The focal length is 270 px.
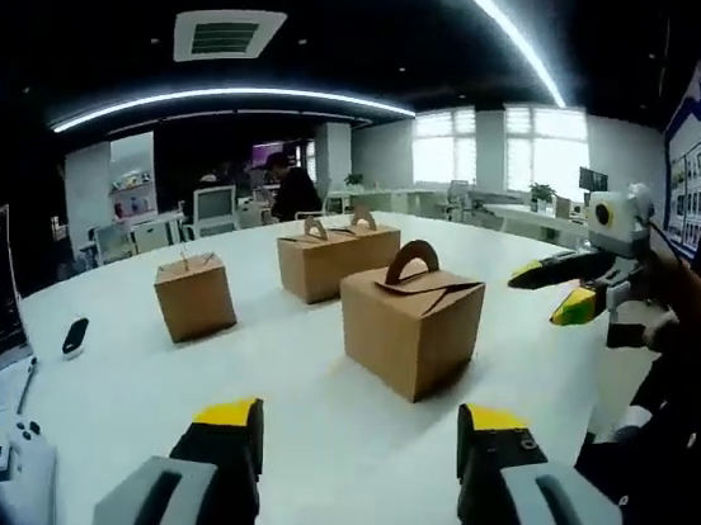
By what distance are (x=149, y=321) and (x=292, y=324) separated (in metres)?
0.243

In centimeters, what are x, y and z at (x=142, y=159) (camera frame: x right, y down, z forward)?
(-288.7, -151.7, 270.6)

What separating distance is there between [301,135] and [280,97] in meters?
1.658

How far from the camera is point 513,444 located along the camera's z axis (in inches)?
2.54

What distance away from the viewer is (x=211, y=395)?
201 millimetres

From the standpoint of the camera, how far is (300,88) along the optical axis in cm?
348.3

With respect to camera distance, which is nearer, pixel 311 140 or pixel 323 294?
pixel 323 294

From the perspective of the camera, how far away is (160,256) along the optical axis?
0.717m

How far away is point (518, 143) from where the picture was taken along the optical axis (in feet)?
12.098

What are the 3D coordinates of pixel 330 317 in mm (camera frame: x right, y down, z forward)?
(-25, 71, 341)

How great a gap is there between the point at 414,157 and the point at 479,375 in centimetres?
584.4

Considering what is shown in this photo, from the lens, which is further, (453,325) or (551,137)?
(551,137)

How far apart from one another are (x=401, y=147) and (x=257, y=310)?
19.550 ft

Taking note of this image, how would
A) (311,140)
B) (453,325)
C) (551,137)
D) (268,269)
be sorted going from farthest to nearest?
(311,140) → (551,137) → (268,269) → (453,325)

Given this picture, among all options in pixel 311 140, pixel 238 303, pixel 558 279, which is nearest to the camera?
pixel 558 279

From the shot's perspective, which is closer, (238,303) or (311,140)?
(238,303)

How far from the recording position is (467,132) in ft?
14.339

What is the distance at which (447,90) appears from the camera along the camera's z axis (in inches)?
149.12

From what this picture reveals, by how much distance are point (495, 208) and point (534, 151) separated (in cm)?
270.7

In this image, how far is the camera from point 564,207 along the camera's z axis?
1.672 metres

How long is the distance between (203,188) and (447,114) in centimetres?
464.4

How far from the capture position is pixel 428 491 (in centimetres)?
11.6

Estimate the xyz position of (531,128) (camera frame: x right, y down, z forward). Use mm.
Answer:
(3075, -2386, 3420)
